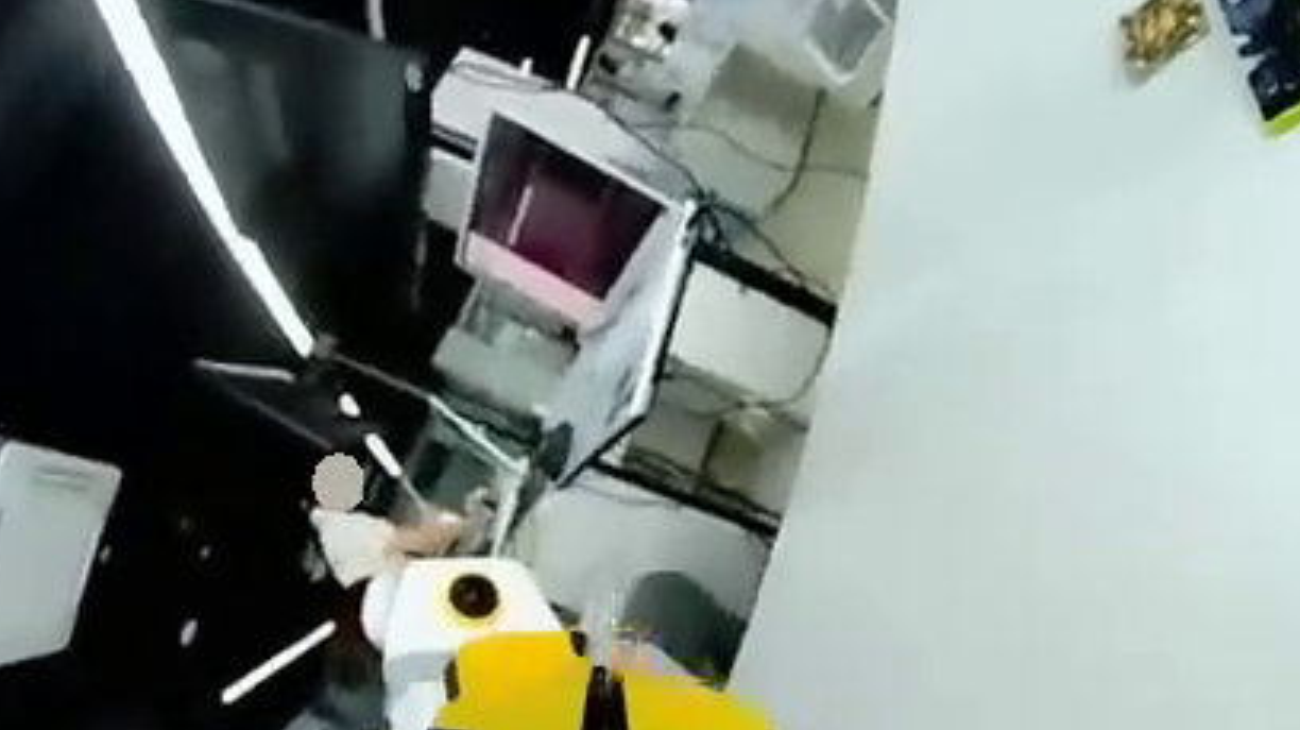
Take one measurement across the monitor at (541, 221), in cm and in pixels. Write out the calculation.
True span ≈ 20.3 cm
Edge pixels: (477, 186), (622, 266)
Span in pixels = √((622 - 477)² + (266 - 186)²) = 166 px
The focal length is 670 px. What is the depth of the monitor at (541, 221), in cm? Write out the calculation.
Distance = focal length · true span / span in pixels = 670 · 20.3 / 166 = 81.9 cm
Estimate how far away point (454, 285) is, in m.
5.42
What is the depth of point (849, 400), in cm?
46.5
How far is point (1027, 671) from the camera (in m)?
0.20
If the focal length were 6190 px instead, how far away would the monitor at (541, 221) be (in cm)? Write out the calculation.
Distance = focal length · true span / span in pixels = 6190 · 20.3 / 166 = 757.0 cm
